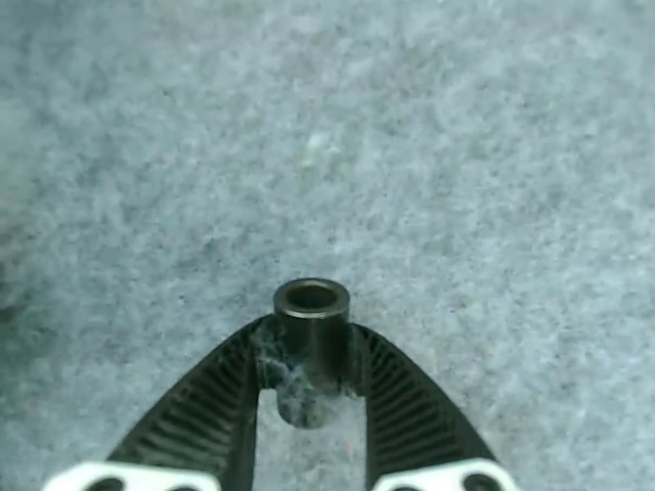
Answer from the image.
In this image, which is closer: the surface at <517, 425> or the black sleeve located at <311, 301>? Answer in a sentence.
Out of the surface at <517, 425> and the black sleeve located at <311, 301>, closest to the camera is the black sleeve located at <311, 301>.
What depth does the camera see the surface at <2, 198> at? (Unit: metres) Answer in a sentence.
Relative to the camera, the surface at <2, 198> sits at a depth of 0.14 metres.
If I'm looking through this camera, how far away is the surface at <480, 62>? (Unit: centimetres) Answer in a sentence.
The depth of the surface at <480, 62> is 12 centimetres.
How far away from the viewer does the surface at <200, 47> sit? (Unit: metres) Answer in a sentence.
Looking through the camera, the surface at <200, 47> is about 0.12 metres away.
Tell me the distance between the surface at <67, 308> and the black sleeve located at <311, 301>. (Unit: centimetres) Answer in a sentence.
The distance of the surface at <67, 308> from the black sleeve located at <311, 301> is about 8 centimetres.
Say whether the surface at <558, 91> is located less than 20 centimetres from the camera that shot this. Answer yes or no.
yes
